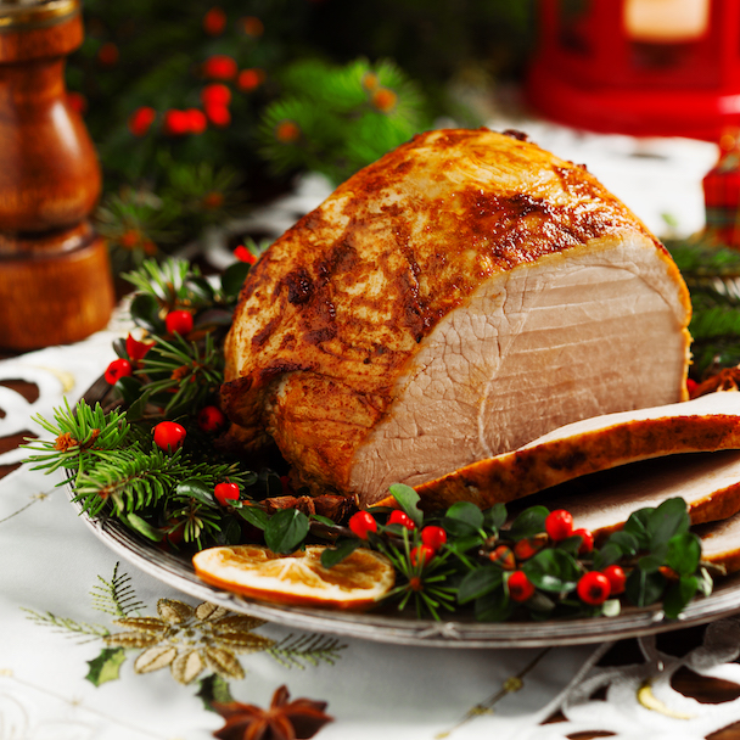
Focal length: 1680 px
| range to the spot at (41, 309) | 0.739 m |
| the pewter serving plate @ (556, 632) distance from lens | 0.512 m |
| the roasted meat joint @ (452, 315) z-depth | 0.579 m |
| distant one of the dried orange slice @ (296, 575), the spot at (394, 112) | The spot at (394, 112) |
